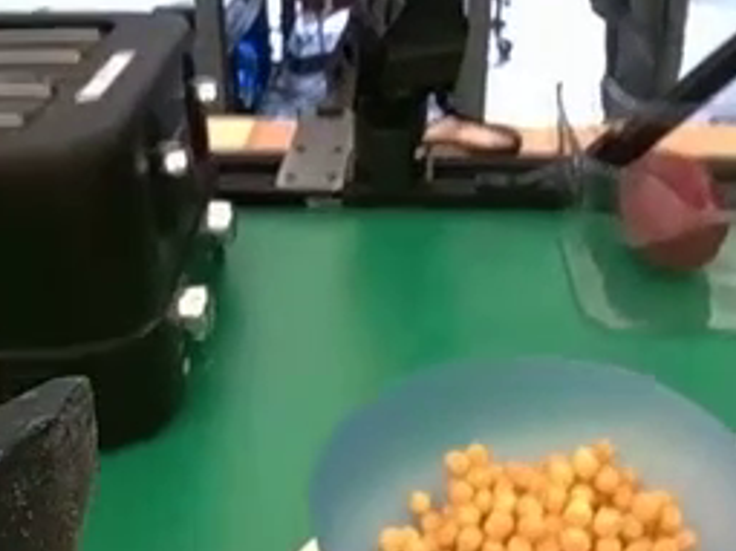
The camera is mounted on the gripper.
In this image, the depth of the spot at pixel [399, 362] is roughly 0.545 m.
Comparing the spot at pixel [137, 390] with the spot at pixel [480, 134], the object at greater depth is the spot at pixel [480, 134].
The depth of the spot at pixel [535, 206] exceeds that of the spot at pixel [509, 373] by 0.288 m.
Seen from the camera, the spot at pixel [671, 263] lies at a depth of 0.608 m.
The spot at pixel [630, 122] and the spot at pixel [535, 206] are 0.097 m apart.
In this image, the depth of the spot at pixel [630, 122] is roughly 0.661 m.
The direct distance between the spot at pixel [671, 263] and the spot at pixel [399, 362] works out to 0.197 m.
